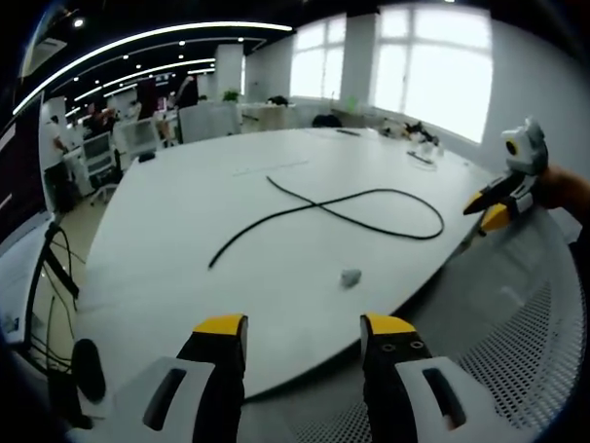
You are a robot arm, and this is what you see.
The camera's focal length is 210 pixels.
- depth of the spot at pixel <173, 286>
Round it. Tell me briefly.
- Somewhere near 0.28 m.
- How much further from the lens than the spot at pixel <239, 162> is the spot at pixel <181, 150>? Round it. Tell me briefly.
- Roughly 0.17 m farther from the camera.
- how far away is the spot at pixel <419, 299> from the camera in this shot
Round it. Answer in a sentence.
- That's 0.28 m.
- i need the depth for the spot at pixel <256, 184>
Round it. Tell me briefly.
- About 0.58 m from the camera.
